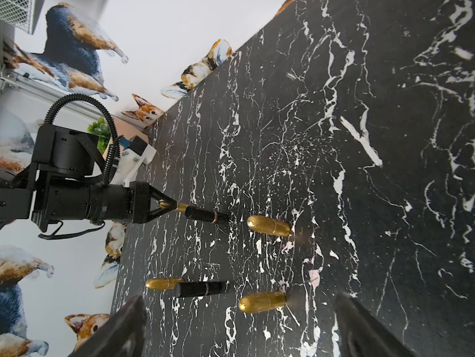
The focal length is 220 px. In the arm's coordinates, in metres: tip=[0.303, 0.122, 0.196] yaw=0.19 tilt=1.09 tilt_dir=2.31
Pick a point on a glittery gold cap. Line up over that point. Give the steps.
Glittery gold cap: pixel (156, 283)
Spot straight below the gripper: (377, 291)
Gap right in the image ≈ -0.344 m
Gap up in the image ≈ 0.002 m
Image right, in the arm's axes = (cos(yaw), sin(yaw)) = (cos(0.19), sin(0.19)) = (0.982, 0.189)
Image up, in the arm's axes = (-sin(yaw), cos(yaw)) = (-0.189, 0.982)
Move = gap right × image right + gap up × image up = -0.344 × (0.982, 0.189) + 0.002 × (-0.189, 0.982) = (-0.338, -0.063) m
Target = tip + move = (0.303, 0.122) + (-0.338, -0.063) = (-0.035, 0.059) m
Distance to move = √((-0.338)² + (-0.063)²) = 0.344 m
Lined up already (within 0.02 m)? 0.344 ≥ 0.02, so no
